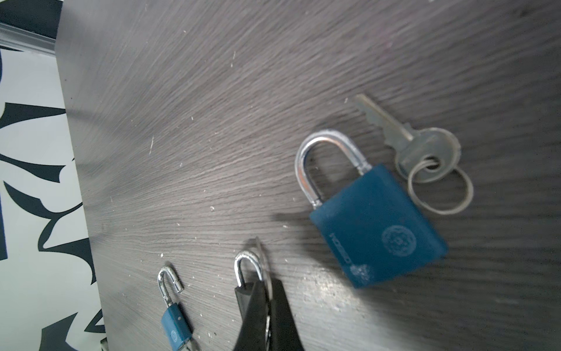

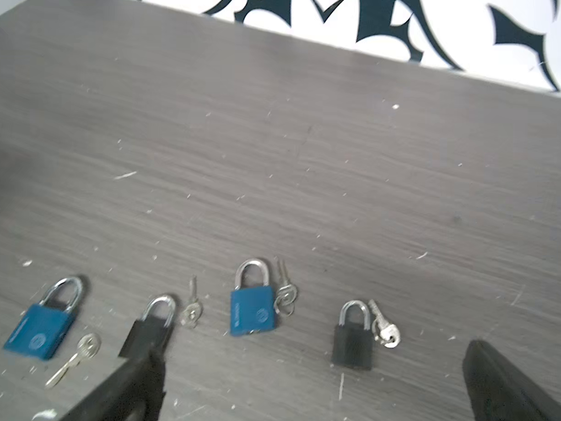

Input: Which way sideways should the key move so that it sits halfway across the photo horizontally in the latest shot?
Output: Right
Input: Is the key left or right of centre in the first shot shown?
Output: Right
